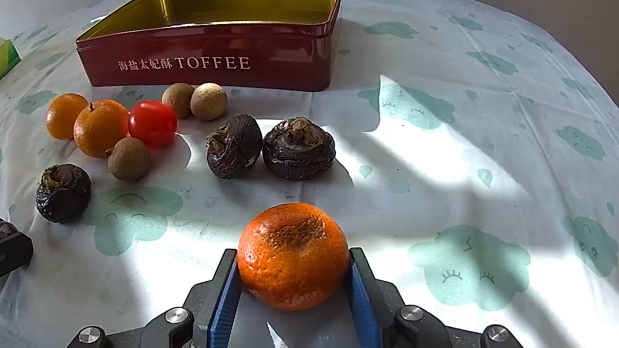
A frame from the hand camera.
To shift the view from the red tomato at (153, 121) toward the mandarin at (292, 251), should the camera pan right or left?
Options: right | left
Answer:
right
To guide a person at the camera from the red tomato at (153, 121) to the mandarin at (292, 251), do I say go right or left?
Options: left | right
Answer:
right
With y measured downward from the top of the image, whose center has the lower y number, the red tomato at (153, 121) or the mandarin at (292, 251)?
Options: the red tomato | the mandarin
Answer:
the red tomato
In a NumPy image array indexed as img[row, col] with row 0 at the top, is the row index of the red tomato at (153, 121) smaller than that of the mandarin at (292, 251)?
Options: yes | no
Answer:
yes
